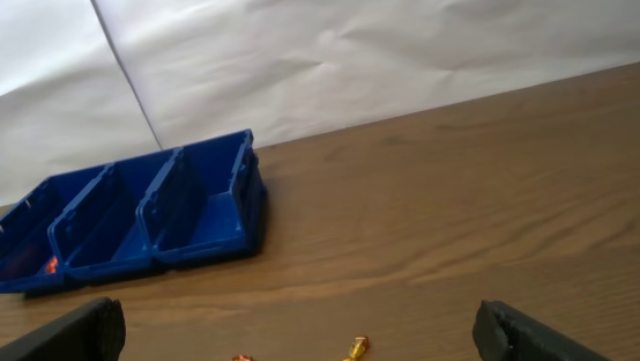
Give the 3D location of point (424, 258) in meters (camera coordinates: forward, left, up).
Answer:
(0.334, -0.091, -0.068)

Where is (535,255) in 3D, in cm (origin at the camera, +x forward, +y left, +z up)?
(31.0, -17.3, -6.0)

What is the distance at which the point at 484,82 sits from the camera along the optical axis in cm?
58.6

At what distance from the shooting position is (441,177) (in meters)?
0.43

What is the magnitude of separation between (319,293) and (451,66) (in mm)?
412

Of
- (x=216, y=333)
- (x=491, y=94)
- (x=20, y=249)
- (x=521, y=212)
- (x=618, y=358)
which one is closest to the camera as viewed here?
(x=618, y=358)

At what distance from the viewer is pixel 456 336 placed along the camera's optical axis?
0.26 meters

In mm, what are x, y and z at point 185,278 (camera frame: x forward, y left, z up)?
(382, 139, -101)

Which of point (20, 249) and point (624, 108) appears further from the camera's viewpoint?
point (624, 108)

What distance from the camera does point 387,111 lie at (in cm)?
60.3

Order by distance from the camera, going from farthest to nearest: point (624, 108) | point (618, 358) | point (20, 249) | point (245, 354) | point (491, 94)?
point (491, 94) → point (624, 108) → point (20, 249) → point (245, 354) → point (618, 358)

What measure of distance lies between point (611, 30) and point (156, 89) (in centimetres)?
66.2

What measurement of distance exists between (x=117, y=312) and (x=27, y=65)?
0.61 meters

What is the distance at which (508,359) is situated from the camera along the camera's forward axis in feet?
0.28

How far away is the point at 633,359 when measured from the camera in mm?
228

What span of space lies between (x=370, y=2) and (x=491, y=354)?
0.52m

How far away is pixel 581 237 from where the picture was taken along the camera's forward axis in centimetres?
31.6

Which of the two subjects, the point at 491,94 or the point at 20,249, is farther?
the point at 491,94

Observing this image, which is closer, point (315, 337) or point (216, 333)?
point (315, 337)

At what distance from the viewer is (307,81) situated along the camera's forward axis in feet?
1.86

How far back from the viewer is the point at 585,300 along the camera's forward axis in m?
0.27

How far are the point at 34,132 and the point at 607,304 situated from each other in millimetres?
750

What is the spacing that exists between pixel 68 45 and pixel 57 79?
0.06m
